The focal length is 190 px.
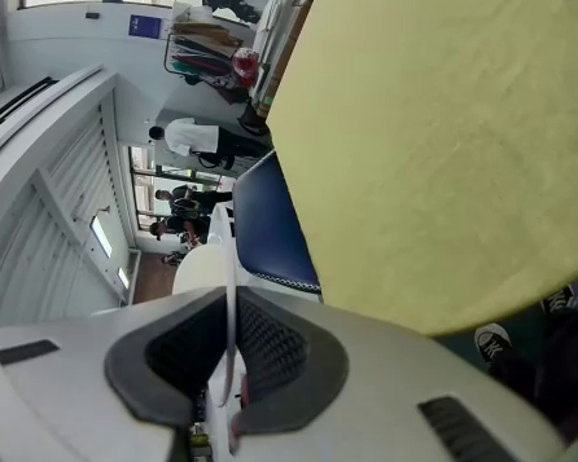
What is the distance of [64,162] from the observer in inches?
52.12

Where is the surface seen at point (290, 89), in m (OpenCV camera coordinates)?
(0.022, -0.363, 0.437)

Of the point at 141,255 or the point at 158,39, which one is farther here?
the point at 141,255

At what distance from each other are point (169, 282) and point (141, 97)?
4682mm

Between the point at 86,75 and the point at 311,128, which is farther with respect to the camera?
the point at 86,75

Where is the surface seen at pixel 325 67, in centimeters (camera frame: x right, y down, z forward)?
(9.3, -31.6, 31.8)

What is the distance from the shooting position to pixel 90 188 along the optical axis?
215.5cm

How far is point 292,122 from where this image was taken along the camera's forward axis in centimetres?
43.4

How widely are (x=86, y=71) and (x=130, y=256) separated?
4.86 m

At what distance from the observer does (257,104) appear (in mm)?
1807

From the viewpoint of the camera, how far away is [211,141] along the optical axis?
2095mm

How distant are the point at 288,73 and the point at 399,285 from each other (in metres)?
0.55

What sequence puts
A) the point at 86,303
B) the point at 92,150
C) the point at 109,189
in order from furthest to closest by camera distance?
the point at 109,189 → the point at 86,303 → the point at 92,150

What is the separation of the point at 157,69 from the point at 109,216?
334.0 cm

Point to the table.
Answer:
(446,101)

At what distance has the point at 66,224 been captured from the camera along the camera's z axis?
144.9 cm

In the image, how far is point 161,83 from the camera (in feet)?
6.44

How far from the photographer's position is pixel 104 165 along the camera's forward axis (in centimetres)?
251.9
